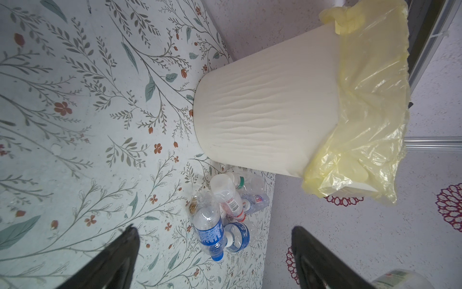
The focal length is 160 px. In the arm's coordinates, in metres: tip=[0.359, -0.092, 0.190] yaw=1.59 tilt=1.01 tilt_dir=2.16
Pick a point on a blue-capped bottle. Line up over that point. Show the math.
Blue-capped bottle: pixel (204, 206)
Spot straight below the gripper: (95, 187)
Gap right in the image: about 0.169 m
Gap up in the image: about -0.062 m
Image right, in the arm's axes = (cos(yaw), sin(yaw)) = (cos(1.59), sin(1.59)) = (-0.019, 1.000)
Image up, in the arm's axes = (-sin(yaw), cos(yaw)) = (-1.000, -0.019)
Move = gap right * image right + gap up * image up = 0.169 * (-0.019, 1.000) + (-0.062) * (-1.000, -0.019) = (0.059, 0.170) m
New position = tip + move = (0.359, -0.092) + (0.059, 0.170) = (0.418, 0.078) m
Distance to move = sqrt(0.059^2 + 0.170^2) = 0.180 m
Lined up to begin with (within 0.02 m)? 0.180 >= 0.02, so no
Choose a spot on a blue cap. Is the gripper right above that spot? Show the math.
Blue cap: pixel (217, 258)
Spot straight below the gripper: (95, 187)
Gap right in the image: about 0.221 m
Gap up in the image: about -0.188 m
Image right, in the arm's axes = (cos(yaw), sin(yaw)) = (cos(1.59), sin(1.59)) = (-0.019, 1.000)
Image up, in the arm's axes = (-sin(yaw), cos(yaw)) = (-1.000, -0.019)
Move = gap right * image right + gap up * image up = 0.221 * (-0.019, 1.000) + (-0.188) * (-1.000, -0.019) = (0.184, 0.225) m
New position = tip + move = (0.359, -0.092) + (0.184, 0.225) = (0.543, 0.133) m
Distance to move = sqrt(0.184^2 + 0.225^2) = 0.291 m
Lined up (within 0.02 m)? 0.291 >= 0.02, so no
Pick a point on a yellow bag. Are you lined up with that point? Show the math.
Yellow bag: pixel (361, 153)
Spot straight below the gripper: (95, 187)
Gap right in the image: about 0.172 m
Gap up in the image: about 0.041 m
Image right, in the arm's axes = (cos(yaw), sin(yaw)) = (cos(1.59), sin(1.59)) = (-0.019, 1.000)
Image up, in the arm's axes = (-sin(yaw), cos(yaw)) = (-1.000, -0.019)
Move = gap right * image right + gap up * image up = 0.172 * (-0.019, 1.000) + 0.041 * (-1.000, -0.019) = (-0.044, 0.171) m
New position = tip + move = (0.359, -0.092) + (-0.044, 0.171) = (0.315, 0.079) m
Distance to move = sqrt((-0.044)^2 + 0.171^2) = 0.177 m
Lined up (within 0.02 m)? 0.177 >= 0.02, so no
